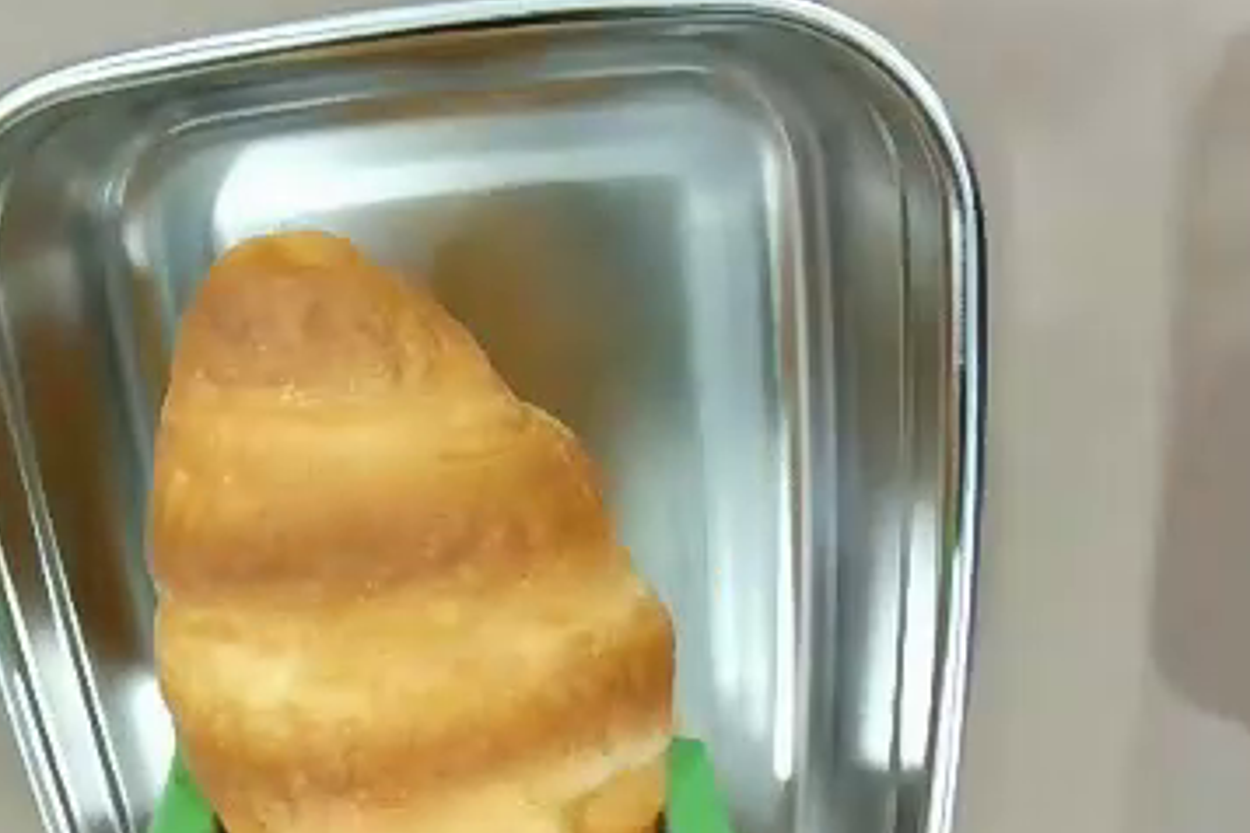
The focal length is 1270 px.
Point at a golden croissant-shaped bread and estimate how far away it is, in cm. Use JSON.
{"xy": [414, 645], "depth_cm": 11.0}
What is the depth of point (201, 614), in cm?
11.4
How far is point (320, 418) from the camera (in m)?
0.112
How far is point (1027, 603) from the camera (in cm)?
21.0
